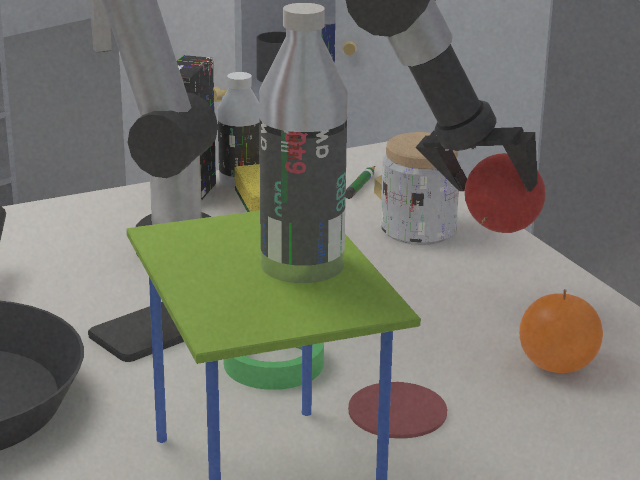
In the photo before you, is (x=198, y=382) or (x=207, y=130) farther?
(x=207, y=130)

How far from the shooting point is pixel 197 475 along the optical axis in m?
1.147

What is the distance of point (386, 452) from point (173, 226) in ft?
0.850

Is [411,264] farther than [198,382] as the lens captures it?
Yes

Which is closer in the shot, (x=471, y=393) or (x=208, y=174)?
(x=471, y=393)

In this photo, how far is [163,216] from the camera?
58.86 inches

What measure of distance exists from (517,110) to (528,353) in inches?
58.70

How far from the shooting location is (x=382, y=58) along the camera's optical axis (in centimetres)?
268.6

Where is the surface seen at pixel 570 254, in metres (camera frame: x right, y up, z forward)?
(0.584, -0.034, 3.153)

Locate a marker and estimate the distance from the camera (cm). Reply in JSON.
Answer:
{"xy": [359, 182], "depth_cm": 170.6}

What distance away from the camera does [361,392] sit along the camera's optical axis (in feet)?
4.146

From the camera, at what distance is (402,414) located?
1230 millimetres

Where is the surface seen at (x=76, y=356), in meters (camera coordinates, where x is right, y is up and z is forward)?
(-0.225, -0.108, 1.251)

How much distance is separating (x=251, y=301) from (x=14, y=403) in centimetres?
34.2

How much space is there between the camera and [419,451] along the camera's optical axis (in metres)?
1.183

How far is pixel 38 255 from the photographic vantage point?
1531 millimetres

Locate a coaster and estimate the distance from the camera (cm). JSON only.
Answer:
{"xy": [406, 410], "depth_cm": 123.6}

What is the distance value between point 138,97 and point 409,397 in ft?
1.477

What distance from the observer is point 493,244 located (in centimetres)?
157.0
